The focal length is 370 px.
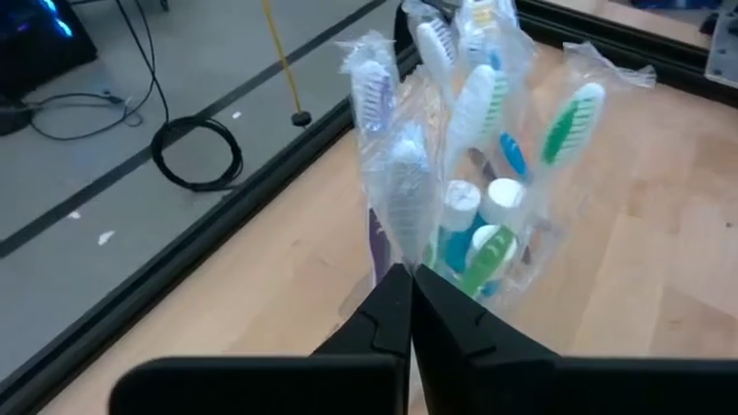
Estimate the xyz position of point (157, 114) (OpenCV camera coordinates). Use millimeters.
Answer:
(-954, -429, 1648)

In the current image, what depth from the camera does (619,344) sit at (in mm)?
253

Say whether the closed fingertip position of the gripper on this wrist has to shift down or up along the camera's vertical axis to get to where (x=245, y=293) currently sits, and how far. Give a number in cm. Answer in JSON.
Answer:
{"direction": "down", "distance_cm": 4.0}

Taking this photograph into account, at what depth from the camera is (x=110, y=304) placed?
240mm

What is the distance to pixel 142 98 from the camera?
1.710 metres

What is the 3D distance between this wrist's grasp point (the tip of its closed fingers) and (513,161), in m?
0.142

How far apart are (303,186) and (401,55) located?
0.670 feet

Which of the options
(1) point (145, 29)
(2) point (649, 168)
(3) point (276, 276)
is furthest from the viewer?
(1) point (145, 29)

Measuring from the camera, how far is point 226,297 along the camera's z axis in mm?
265

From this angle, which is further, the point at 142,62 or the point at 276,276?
the point at 142,62

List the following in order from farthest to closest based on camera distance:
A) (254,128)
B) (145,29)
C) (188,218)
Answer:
1. (145,29)
2. (254,128)
3. (188,218)

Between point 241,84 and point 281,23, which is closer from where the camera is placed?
point 241,84

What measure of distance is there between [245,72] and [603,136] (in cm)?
181.1

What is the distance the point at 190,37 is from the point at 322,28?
0.717 m

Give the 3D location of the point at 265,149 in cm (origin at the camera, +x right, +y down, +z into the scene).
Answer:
(-43.7, -25.4, 153.5)

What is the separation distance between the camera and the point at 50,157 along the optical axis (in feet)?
4.888

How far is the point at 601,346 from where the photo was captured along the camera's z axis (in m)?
0.252

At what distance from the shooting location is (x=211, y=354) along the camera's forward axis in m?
0.242

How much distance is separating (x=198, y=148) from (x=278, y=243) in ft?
4.554

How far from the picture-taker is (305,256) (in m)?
0.288

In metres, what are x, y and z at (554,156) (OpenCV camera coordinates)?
(0.064, -0.019, 0.131)

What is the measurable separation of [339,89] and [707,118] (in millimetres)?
1550

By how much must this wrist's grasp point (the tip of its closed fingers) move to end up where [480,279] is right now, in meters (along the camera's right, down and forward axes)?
(0.041, 0.013, 0.067)

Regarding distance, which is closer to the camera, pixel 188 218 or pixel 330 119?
pixel 330 119

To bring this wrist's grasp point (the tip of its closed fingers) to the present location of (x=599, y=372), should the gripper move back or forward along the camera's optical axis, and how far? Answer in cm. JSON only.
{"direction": "back", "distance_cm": 7.5}

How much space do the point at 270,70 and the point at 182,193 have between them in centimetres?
80.9

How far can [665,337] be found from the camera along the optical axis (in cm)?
25.6
